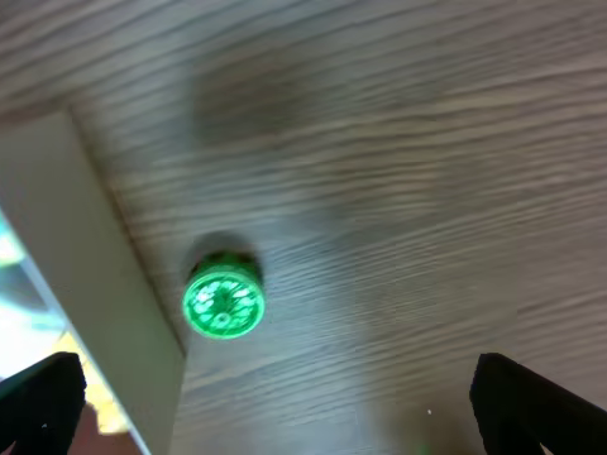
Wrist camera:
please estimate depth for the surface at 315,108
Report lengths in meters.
Around 0.23 m.
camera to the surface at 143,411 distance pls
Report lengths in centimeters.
Around 22 cm.
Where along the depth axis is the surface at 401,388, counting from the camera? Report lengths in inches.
Around 13 in.
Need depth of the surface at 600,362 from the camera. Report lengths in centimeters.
Around 34 cm.
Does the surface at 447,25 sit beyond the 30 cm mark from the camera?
No.
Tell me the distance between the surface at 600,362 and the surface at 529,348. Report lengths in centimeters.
Around 6 cm.
